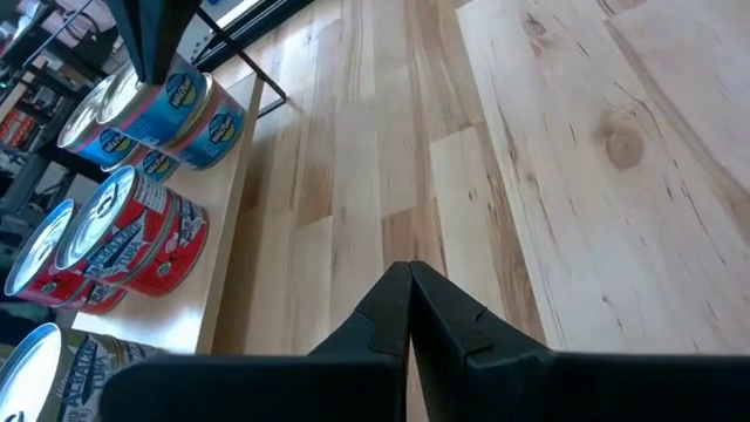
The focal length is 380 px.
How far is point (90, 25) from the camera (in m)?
3.904
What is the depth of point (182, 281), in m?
0.289
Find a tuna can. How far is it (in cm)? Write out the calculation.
Pixel: (209, 136)
Endpoints: (188, 164), (228, 95)
Span in pixels = sqrt((228 - 188)^2 + (164 - 95)^2) = 80 px
Real span: about 7.3 cm
Depth = focal length * real span / span in pixels = 380 * 7.3 / 80 = 34.7 cm
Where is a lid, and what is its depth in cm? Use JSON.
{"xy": [29, 368], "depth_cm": 21.4}
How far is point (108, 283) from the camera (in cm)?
26.7
